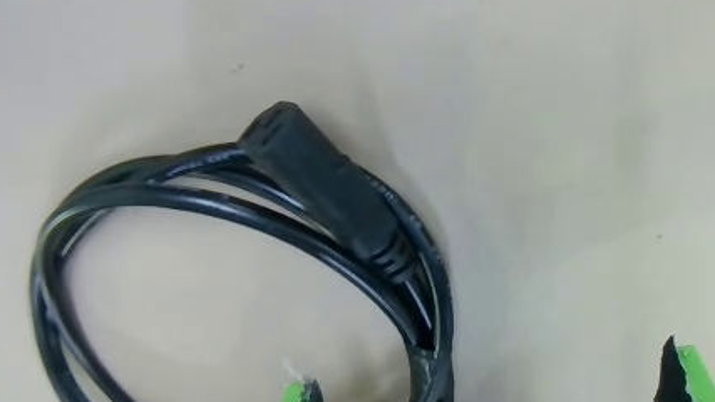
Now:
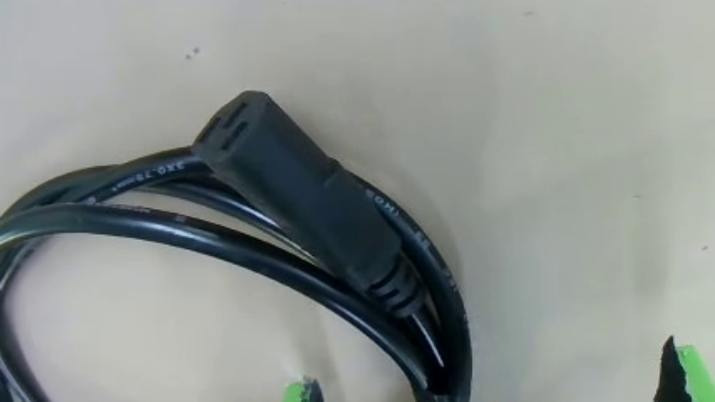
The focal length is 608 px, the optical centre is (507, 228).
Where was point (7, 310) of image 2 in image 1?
[67, 272]
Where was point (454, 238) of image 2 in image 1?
[443, 223]
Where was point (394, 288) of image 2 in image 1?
[390, 259]
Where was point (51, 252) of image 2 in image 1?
[114, 221]
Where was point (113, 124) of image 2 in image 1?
[170, 122]
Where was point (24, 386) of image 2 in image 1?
[74, 339]
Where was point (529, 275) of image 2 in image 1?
[504, 256]
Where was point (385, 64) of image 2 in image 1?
[389, 82]
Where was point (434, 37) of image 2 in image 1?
[428, 62]
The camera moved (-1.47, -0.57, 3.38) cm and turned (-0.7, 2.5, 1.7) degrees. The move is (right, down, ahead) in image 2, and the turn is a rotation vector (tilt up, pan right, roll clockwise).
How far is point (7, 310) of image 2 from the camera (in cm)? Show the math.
In image 1: (67, 272)
Lens distortion: too large to triangulate
Depth ≈ 14.0 cm
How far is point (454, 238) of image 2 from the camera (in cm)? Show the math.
In image 1: (443, 223)
Lens distortion: small
Without the rotation = (443, 223) rotated by (0.7, -2.5, -1.7) degrees = (416, 218)
Shift in x = 416 - 454 = -38 px
Pixels from centre = 416 - 507 = -91 px
Depth = (focal length * move right - pixels from centre * move ahead) / shift = (608 * (-1.47) - (-91) * 3.38) / (-38) = (-893.76 - (-307.58)) / (-38) = -586.18 / (-38) = 15.4 cm
